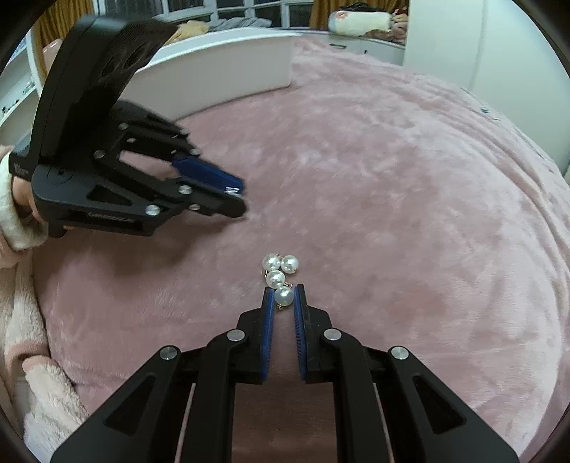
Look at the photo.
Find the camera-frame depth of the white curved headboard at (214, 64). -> 206 mm
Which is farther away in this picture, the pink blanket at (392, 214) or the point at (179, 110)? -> The point at (179, 110)
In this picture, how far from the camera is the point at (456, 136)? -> 220 mm
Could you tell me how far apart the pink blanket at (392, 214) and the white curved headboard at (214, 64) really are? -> 273 mm
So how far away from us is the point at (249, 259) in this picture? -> 144 mm
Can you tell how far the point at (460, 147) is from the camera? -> 205 mm
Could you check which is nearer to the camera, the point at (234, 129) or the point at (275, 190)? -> The point at (275, 190)
